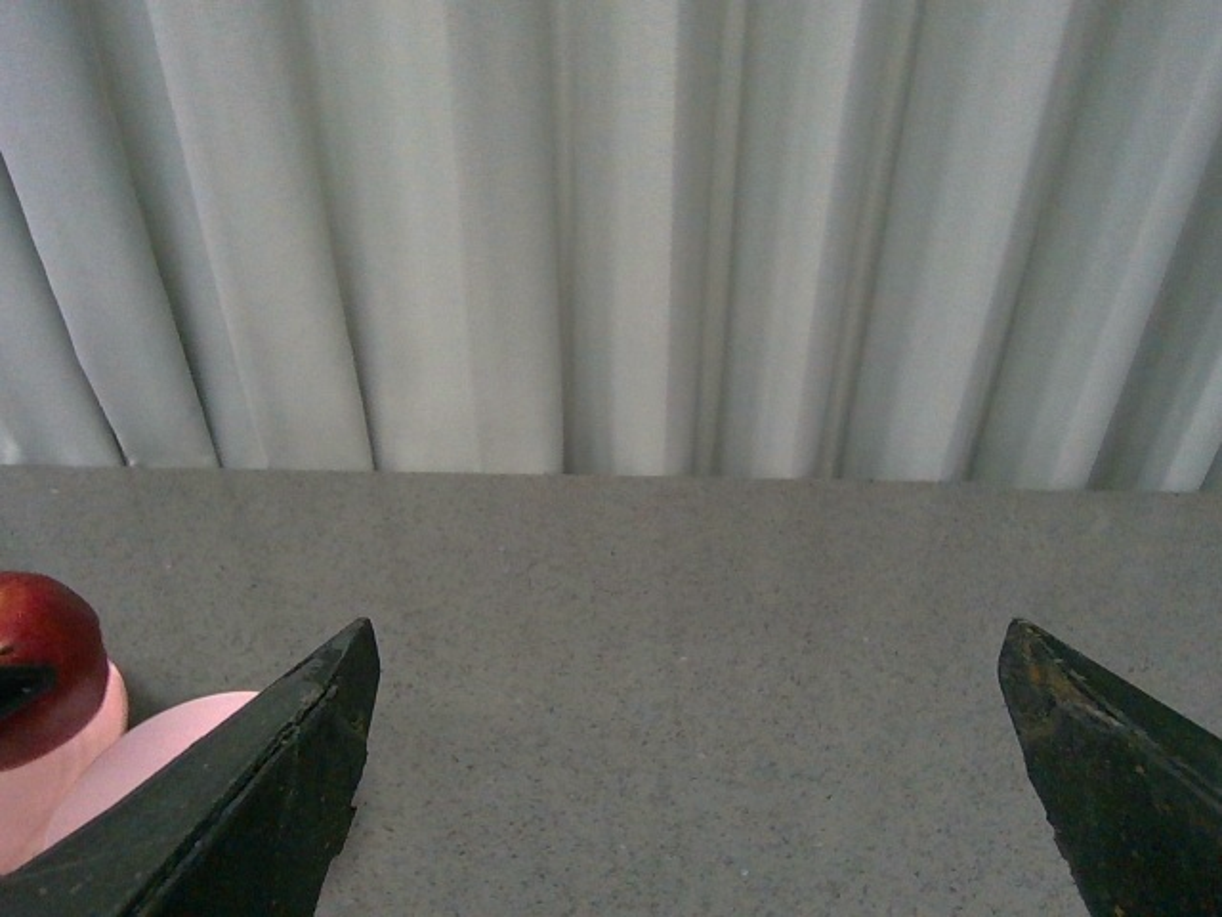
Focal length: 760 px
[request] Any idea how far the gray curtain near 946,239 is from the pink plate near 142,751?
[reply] 25.2 inches
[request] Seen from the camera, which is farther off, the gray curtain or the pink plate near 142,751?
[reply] the gray curtain
